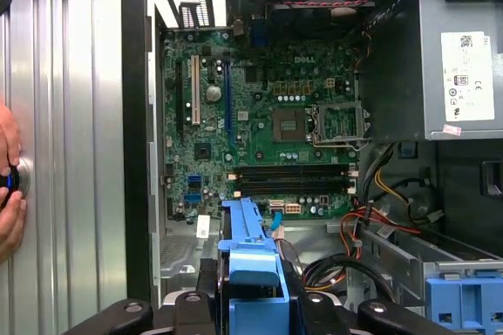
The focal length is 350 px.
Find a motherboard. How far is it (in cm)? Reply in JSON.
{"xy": [266, 124], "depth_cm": 44.0}
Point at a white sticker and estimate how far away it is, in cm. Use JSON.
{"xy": [465, 50], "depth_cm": 29.8}
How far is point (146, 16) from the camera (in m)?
0.289
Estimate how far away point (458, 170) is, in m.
0.400
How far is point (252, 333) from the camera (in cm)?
11.5
